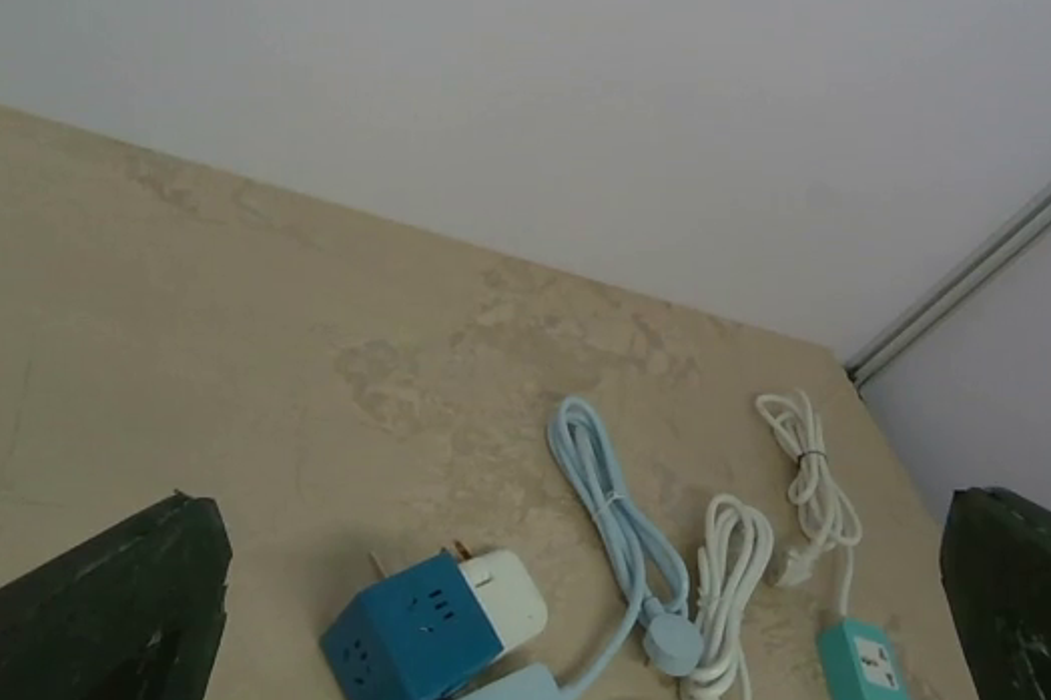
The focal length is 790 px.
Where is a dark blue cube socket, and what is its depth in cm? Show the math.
Location: (394, 644)
Edges: (338, 679), (480, 608)
Size in the image = √((480 − 338)² + (679 − 608)²) = 159 px
Physical size ≈ 7.7 cm
Depth = focal length × physical size ÷ size in the image = 790 × 7.7 ÷ 159 = 38.3 cm
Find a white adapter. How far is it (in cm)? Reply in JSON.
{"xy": [500, 598], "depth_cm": 46.3}
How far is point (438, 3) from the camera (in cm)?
56.0
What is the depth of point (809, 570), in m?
0.622
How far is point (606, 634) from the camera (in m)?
0.506
